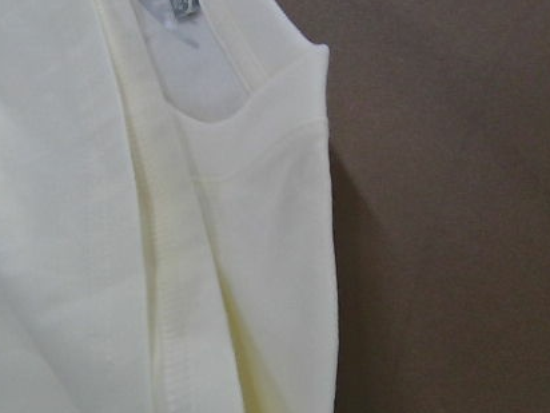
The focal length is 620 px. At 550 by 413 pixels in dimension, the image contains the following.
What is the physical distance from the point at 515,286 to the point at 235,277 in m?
0.096

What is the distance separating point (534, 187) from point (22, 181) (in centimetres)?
19.6

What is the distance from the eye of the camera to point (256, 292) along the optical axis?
209mm

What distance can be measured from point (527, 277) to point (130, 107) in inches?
6.43

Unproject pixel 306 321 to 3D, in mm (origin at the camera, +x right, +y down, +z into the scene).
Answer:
(10, 37, 200)

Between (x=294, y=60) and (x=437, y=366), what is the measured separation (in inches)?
4.91

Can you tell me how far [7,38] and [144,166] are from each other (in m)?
0.097

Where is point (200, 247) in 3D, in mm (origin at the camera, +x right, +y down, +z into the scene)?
(-27, 15, 222)

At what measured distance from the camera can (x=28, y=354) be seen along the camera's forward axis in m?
0.253

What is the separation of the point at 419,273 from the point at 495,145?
52 mm

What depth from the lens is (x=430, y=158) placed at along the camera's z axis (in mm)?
227

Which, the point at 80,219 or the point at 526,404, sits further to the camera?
the point at 80,219

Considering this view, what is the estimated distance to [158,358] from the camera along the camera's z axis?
0.194 m

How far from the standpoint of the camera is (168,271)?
0.218 meters

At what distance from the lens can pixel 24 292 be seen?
22.8cm

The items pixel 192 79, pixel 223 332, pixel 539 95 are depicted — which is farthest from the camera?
pixel 192 79

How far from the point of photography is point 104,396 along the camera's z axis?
0.196 m

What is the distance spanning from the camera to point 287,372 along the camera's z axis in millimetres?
190

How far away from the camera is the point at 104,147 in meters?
0.248

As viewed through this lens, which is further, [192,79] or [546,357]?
[192,79]

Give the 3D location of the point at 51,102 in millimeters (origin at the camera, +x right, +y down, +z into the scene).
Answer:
(-95, -44, 262)

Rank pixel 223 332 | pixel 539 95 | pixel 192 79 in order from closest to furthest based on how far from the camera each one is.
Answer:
1. pixel 223 332
2. pixel 539 95
3. pixel 192 79

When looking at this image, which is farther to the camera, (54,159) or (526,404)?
(54,159)
